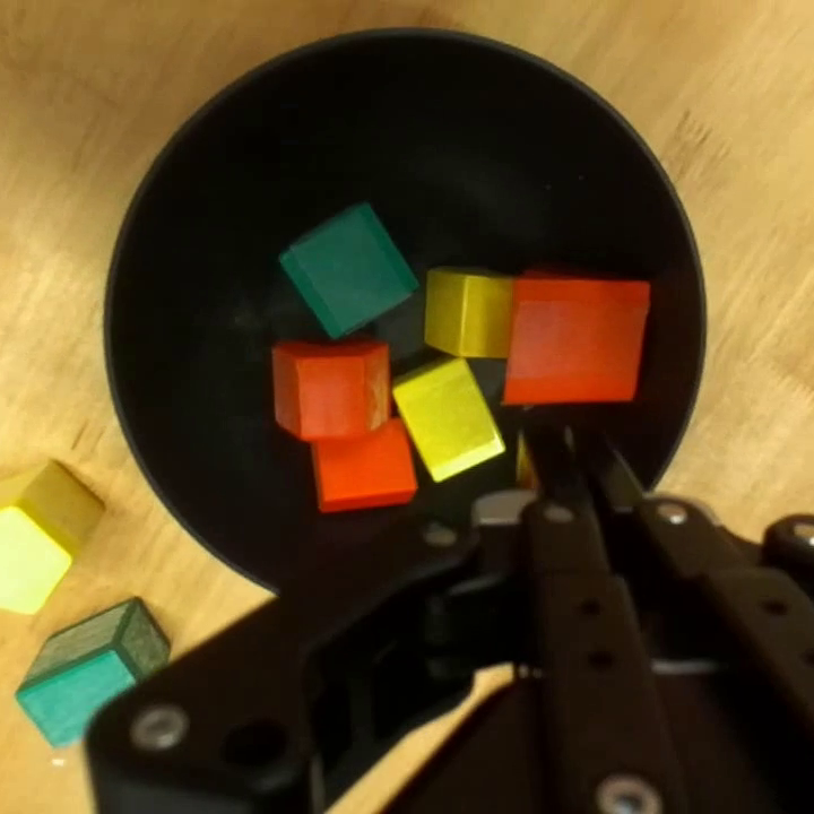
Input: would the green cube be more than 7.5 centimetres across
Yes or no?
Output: no
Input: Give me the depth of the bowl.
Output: Roughly 25.1 centimetres from the viewpoint.
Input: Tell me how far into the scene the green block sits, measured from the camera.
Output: Somewhere near 28.8 centimetres.
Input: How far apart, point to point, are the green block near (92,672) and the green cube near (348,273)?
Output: 16.4 centimetres
